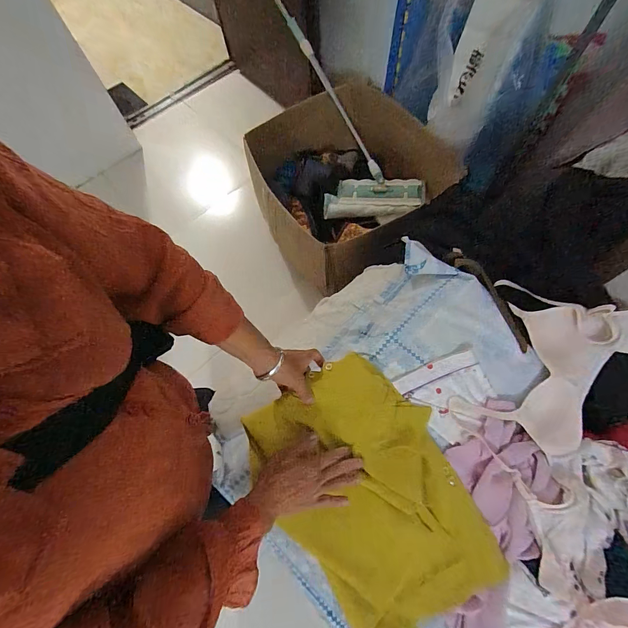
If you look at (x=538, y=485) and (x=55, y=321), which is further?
(x=538, y=485)

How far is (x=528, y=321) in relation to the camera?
0.60m

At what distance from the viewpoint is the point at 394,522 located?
495 mm

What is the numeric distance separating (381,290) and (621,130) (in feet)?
2.44

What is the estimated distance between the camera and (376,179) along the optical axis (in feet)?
4.16

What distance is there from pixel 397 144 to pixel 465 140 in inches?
10.24

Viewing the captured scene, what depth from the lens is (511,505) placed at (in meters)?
0.52

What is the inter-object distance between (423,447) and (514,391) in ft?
0.64

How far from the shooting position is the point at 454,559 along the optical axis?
19.64 inches

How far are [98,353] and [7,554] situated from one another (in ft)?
0.38

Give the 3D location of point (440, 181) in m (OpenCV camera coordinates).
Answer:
(0.508, -0.531, 1.298)

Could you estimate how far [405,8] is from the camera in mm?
1187

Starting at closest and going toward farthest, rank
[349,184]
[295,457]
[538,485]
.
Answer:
[295,457]
[538,485]
[349,184]

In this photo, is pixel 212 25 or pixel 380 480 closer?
pixel 380 480

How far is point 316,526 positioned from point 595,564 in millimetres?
446

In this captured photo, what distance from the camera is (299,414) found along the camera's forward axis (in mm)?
506

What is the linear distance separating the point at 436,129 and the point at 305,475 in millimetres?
1283

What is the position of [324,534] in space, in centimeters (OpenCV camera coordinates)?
(1.5, 31.7, 47.0)

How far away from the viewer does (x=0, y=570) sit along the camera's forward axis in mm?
155

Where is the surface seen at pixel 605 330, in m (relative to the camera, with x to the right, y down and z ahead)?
(0.505, 0.029, 0.560)

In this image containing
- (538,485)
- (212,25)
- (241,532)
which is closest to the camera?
(241,532)

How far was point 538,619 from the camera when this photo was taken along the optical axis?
1.611 ft

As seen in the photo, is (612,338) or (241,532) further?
(612,338)
